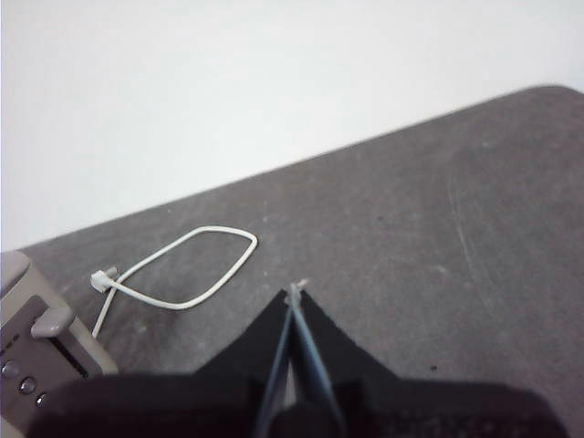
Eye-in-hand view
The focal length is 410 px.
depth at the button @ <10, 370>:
316 mm.
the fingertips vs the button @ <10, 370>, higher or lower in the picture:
Higher.
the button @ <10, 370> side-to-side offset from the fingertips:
Left 222 mm.
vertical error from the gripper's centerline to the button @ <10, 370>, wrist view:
Down 152 mm.
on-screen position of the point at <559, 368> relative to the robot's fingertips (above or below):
Below.
